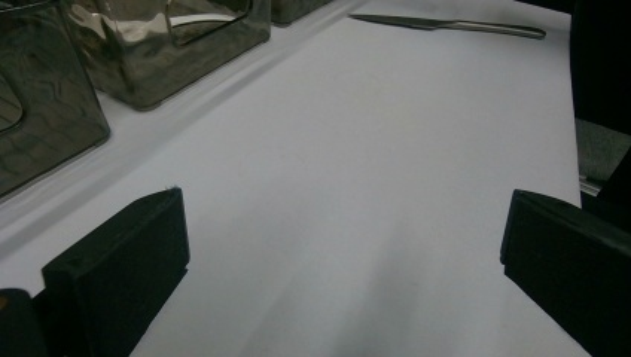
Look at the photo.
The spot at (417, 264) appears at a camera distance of sixteen centimetres.
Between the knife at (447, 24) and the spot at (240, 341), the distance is thirty-nine centimetres.
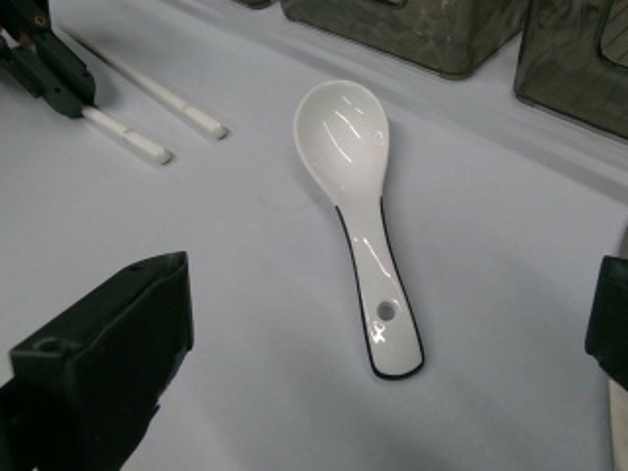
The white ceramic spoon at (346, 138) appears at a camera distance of twenty centimetres.
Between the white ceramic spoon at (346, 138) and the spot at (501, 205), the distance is eight centimetres.
